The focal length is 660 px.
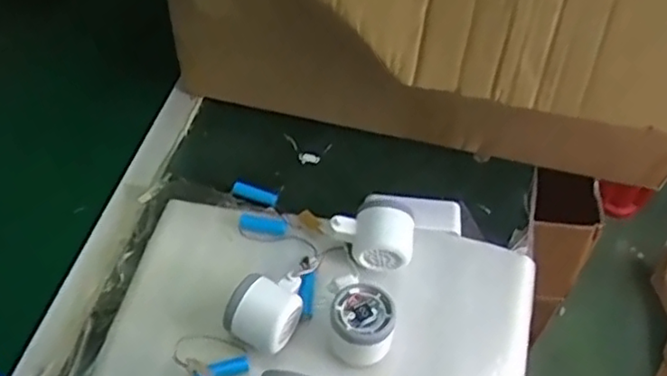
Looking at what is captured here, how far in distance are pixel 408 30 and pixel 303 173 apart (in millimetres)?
233

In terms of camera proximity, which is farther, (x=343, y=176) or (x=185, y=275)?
(x=343, y=176)

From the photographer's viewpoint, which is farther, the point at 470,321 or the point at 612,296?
the point at 612,296

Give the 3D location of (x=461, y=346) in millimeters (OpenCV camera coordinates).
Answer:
(117, 145, 603)

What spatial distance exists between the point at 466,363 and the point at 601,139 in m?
0.251

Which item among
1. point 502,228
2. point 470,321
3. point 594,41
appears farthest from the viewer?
point 502,228

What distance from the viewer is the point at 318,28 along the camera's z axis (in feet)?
2.000

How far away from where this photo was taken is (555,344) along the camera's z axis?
4.207 ft

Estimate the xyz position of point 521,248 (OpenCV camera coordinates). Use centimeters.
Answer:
(19.0, 6.1, 66.8)

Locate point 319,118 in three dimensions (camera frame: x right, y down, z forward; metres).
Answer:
(-0.016, -0.081, 0.767)

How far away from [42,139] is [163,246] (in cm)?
21.5

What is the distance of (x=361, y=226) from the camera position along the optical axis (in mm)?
640

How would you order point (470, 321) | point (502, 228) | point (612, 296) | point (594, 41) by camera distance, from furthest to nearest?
point (612, 296)
point (502, 228)
point (470, 321)
point (594, 41)

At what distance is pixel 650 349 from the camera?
1313mm

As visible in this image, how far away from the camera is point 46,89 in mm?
787

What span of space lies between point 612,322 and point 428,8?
0.956 m

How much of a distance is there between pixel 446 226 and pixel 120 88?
42.5 centimetres

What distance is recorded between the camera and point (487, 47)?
0.564 m

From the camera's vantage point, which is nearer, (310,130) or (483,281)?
(483,281)

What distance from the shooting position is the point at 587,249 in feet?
3.152

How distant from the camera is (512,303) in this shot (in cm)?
62.9

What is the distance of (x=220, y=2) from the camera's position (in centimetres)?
65.3

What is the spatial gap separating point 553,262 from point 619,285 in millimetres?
424
